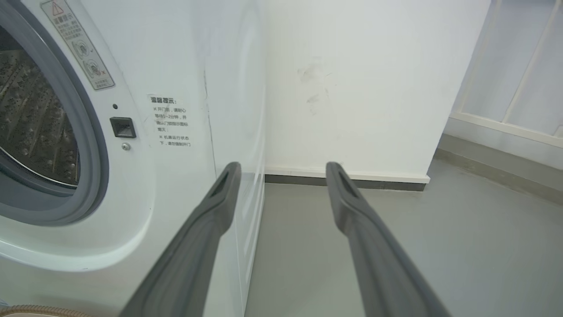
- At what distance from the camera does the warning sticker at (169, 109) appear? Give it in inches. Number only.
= 7.7
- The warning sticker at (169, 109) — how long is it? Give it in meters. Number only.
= 0.049
